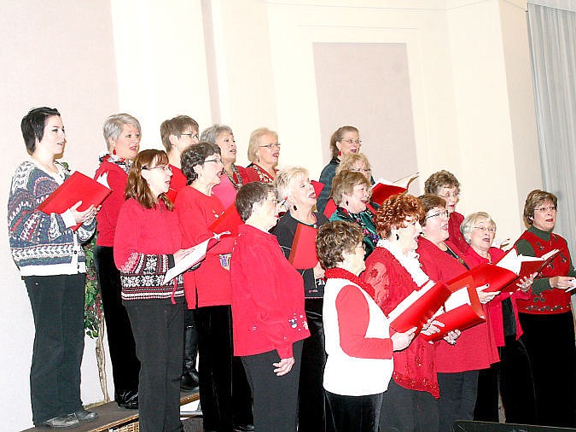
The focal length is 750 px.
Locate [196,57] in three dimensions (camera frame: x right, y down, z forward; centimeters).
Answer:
(-69, -120, 569)

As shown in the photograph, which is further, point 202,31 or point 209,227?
point 202,31

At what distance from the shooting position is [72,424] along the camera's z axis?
11.9ft

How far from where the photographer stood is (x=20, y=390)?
440cm

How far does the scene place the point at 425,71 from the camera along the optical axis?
796 cm

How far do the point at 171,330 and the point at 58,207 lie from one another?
79 centimetres

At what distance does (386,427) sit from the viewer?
11.1 ft

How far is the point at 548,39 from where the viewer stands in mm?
8902

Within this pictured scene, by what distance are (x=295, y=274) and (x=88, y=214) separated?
40.8 inches

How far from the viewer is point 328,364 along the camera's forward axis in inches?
127

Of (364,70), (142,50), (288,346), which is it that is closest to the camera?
(288,346)

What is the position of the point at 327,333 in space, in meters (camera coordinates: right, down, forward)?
(0.17, 0.50, 3.20)

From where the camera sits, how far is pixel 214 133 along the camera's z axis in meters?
4.46

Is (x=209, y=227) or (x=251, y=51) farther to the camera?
(x=251, y=51)

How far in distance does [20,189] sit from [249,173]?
149cm

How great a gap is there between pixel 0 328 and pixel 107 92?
1.88 metres

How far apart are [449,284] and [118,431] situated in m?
1.79

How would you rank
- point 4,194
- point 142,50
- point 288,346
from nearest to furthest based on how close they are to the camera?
point 288,346 < point 4,194 < point 142,50

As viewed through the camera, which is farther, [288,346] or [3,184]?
[3,184]

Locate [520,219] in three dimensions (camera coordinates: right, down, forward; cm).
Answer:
(237, 4, 766)

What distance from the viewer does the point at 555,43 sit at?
8964 mm

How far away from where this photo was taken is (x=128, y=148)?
4125 mm

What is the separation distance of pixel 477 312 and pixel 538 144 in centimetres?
595
